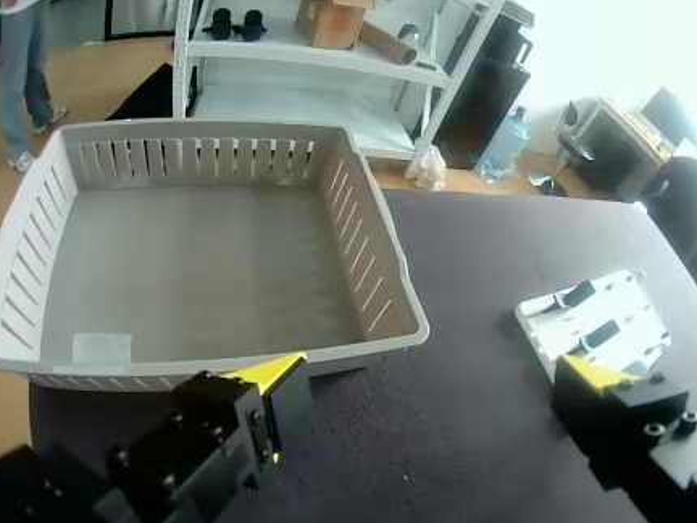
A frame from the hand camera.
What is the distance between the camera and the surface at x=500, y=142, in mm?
Its depth is about 1715mm.
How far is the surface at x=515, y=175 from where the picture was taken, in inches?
Maybe 78.6in.
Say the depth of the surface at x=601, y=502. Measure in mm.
Its depth is about 200mm.
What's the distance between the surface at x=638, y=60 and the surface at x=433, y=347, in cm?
I'd say 289.1cm.
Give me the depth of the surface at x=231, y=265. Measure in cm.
I'd estimate 29.4cm.
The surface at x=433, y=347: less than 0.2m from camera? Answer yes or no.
no
